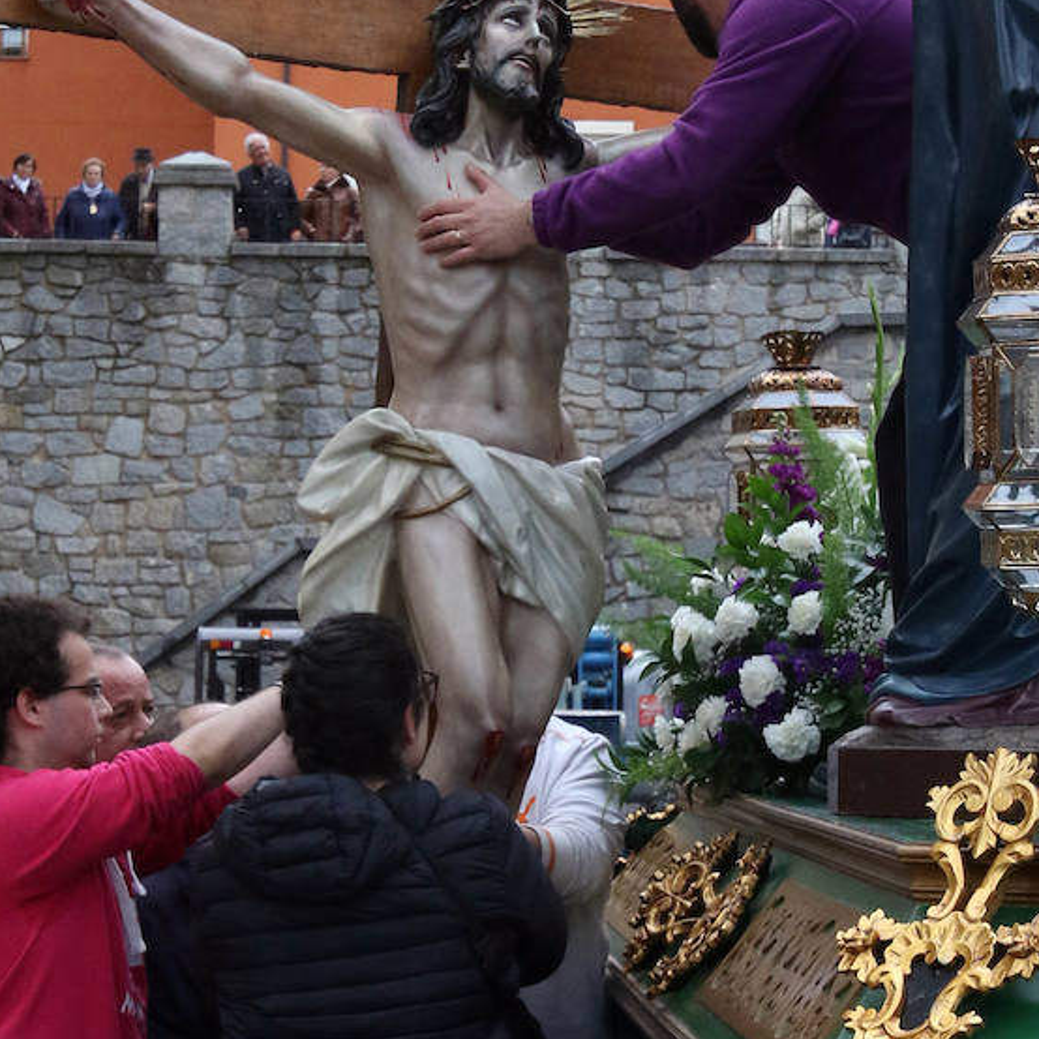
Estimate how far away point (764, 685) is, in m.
3.87
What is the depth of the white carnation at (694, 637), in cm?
411.3
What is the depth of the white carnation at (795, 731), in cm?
382.4
